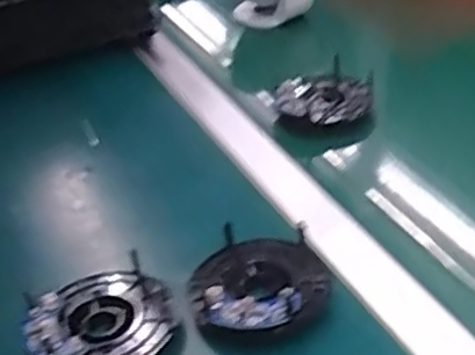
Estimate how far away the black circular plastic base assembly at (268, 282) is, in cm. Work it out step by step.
Endpoints: (188, 282), (332, 282)
True span ≈ 10.5 cm
Apparent span = 332 − 188 = 144 px
Focal length ≈ 710 px
Distance from the camera = focal length × true span ÷ apparent span = 710 × 10.5 ÷ 144 = 51.8 cm
